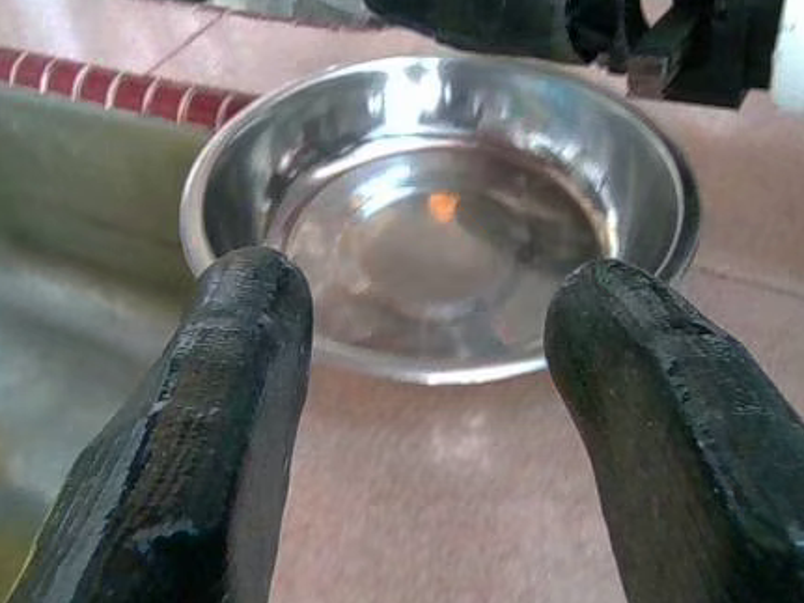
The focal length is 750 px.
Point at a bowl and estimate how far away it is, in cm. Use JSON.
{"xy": [435, 191], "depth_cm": 25.1}
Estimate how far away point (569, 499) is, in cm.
17.0
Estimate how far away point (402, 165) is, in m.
0.26
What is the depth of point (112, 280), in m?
0.42
